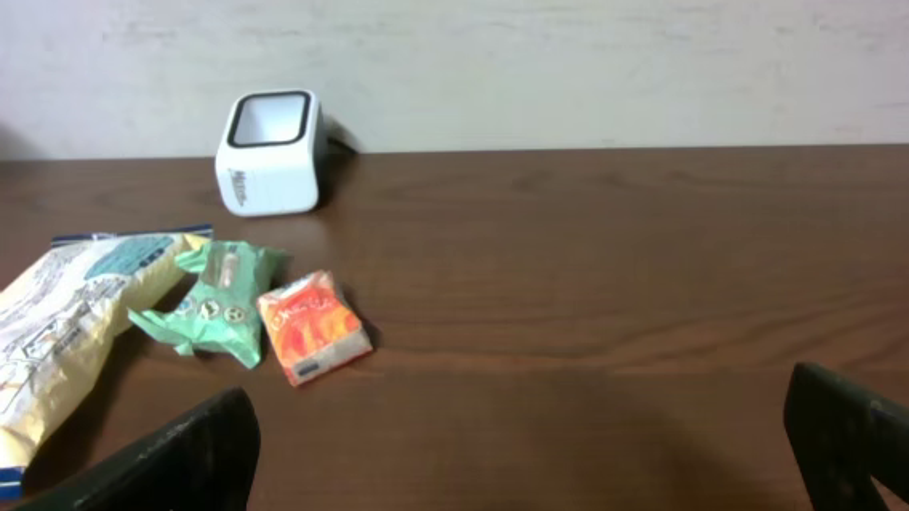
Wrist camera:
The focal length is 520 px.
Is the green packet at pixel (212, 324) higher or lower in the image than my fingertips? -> Higher
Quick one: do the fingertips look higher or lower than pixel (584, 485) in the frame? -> Higher
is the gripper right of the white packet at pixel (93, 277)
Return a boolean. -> True
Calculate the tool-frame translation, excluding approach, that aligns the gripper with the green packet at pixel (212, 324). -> 187 mm left and 115 mm down
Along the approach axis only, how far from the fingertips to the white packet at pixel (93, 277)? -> 227 mm
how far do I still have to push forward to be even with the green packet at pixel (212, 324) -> 199 mm
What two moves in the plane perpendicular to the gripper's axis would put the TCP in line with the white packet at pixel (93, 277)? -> 278 mm left and 98 mm down
